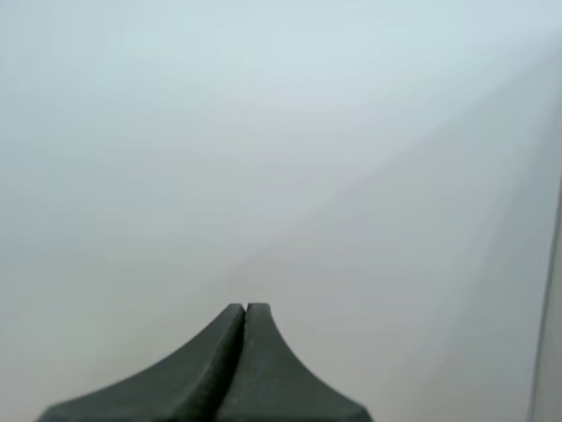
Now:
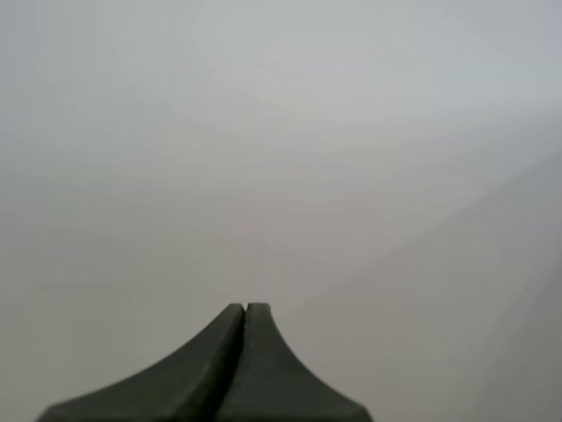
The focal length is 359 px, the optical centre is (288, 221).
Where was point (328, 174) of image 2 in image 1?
[327, 85]
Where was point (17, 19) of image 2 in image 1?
out of view
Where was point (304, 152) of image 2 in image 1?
[307, 66]
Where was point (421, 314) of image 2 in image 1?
[412, 208]
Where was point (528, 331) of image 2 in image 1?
[507, 224]
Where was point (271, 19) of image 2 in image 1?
out of view
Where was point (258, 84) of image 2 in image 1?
[268, 10]
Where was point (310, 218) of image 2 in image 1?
[314, 123]
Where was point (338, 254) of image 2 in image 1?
[338, 154]
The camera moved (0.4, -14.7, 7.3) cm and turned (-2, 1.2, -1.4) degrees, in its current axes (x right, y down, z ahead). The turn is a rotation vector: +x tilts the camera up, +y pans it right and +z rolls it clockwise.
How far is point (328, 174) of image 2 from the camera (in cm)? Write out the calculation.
Same point in image 1: (327, 85)
Lens distortion: small
Corrected for the turn = (327, 85) rotated by (2, -1.2, 1.4) degrees = (323, 72)
Shift in y = 72 - 174 = -102 px
Pixels from centre = 72 - 221 = -149 px
Depth = (focal length · move down - pixels from centre · move ahead) / shift = (359 · (-14.7) - (-149) · 7.3) / (-102) = (-5277.3 - (-1087.7)) / (-102) = -4189.6 / (-102) = 41.1 cm
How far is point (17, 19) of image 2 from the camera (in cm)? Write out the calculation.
Same point in image 1: out of view, so can't triangulate
Estimated depth ≈ 36.2 cm
